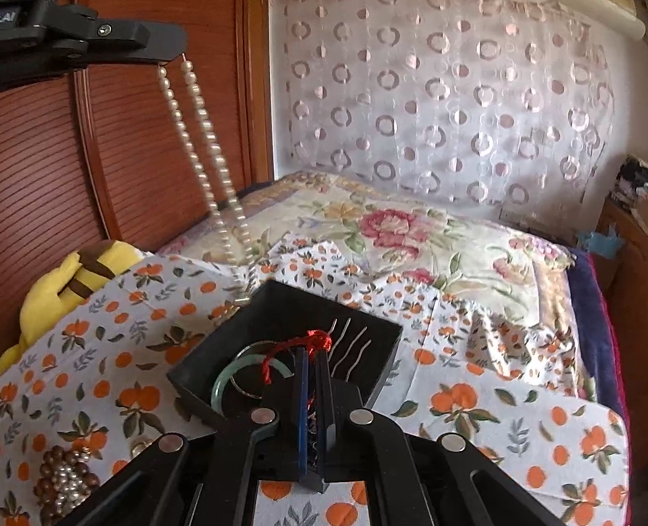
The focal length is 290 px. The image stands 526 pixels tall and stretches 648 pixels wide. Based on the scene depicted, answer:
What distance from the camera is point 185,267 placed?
377mm

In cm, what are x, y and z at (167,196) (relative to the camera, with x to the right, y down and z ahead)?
(-55.0, -24.7, 91.9)

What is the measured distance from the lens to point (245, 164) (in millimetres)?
1269

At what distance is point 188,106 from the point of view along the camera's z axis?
2.871ft

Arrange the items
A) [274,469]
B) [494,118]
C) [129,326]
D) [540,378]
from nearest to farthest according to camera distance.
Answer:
[274,469], [129,326], [540,378], [494,118]

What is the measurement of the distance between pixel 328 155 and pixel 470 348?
6.008ft

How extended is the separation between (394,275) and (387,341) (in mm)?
590

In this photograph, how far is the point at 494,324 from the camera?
640 mm

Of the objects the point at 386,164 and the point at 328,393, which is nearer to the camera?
the point at 328,393

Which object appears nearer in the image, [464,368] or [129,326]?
[464,368]

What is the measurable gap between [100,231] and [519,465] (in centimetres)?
107.1

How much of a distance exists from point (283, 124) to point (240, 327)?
2.196 metres

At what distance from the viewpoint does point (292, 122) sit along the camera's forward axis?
6.767 feet

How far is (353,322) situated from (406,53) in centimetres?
192.7

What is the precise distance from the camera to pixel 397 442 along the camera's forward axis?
0.209 feet

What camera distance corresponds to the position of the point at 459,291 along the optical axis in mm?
757

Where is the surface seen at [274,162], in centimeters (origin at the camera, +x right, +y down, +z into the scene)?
(-40.2, -83.1, 230.7)

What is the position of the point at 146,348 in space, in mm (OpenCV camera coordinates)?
(-184, 86, 257)

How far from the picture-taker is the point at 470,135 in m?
1.574

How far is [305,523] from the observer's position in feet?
0.444

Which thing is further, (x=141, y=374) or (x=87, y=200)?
(x=87, y=200)

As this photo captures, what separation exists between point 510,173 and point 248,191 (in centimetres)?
158.7

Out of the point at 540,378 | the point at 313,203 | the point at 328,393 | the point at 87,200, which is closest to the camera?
the point at 328,393
